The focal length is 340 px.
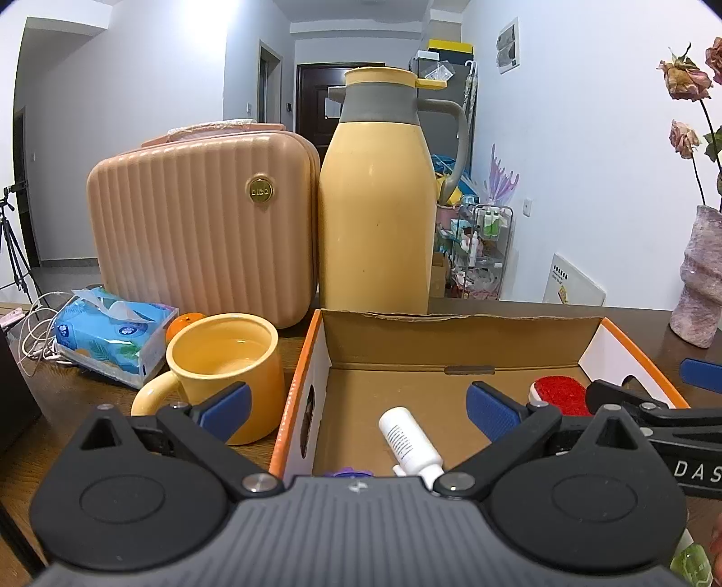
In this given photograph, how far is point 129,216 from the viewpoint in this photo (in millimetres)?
326

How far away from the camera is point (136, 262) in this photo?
0.35 meters

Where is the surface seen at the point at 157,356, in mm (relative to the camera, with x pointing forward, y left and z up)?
(313, 218, -58)

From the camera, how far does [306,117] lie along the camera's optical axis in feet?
13.21

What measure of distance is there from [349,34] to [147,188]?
4550 mm

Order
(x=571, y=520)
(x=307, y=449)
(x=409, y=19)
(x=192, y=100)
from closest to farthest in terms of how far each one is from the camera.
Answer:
(x=571, y=520) → (x=307, y=449) → (x=192, y=100) → (x=409, y=19)

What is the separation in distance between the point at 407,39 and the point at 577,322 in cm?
465.1

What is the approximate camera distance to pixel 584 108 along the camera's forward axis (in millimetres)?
964

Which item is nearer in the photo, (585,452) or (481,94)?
(585,452)

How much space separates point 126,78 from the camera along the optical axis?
1.89 m

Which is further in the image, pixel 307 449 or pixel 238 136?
pixel 238 136

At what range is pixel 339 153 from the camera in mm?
330

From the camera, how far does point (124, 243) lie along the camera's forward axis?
0.34 meters

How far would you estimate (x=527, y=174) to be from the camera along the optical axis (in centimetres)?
159.5

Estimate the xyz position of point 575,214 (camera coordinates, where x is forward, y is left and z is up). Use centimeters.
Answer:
(115.6, -89.0, 36.2)

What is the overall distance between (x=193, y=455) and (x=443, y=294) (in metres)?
2.08

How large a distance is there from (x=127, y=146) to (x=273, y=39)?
196.9cm

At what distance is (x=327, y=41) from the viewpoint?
3.47 m

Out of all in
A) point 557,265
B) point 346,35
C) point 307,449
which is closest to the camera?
point 307,449

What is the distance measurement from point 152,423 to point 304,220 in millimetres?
292

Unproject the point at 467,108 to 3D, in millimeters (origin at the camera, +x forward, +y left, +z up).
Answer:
(2415, -905, 1639)

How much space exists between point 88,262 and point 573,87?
408.6 centimetres

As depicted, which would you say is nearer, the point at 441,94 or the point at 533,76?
the point at 533,76
